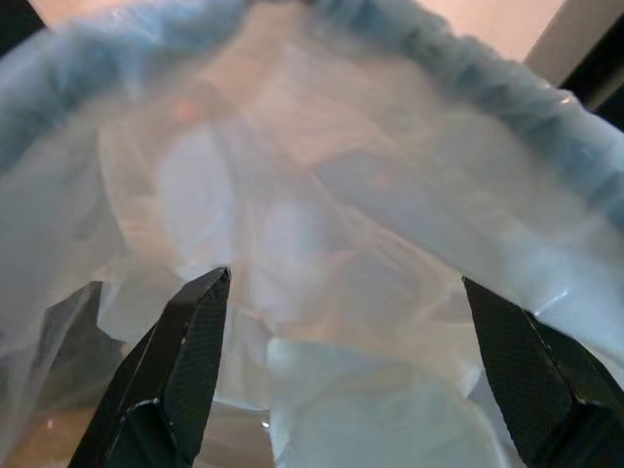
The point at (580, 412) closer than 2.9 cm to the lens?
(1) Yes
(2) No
(2)

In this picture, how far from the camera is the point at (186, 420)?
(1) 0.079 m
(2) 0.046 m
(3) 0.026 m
(1)

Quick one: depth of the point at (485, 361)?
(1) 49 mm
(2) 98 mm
(2)

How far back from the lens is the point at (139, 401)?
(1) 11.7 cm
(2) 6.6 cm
(2)

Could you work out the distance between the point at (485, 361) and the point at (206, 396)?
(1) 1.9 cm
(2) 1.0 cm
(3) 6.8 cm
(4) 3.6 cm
(3)

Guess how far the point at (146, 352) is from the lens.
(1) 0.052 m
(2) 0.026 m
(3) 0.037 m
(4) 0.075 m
(4)

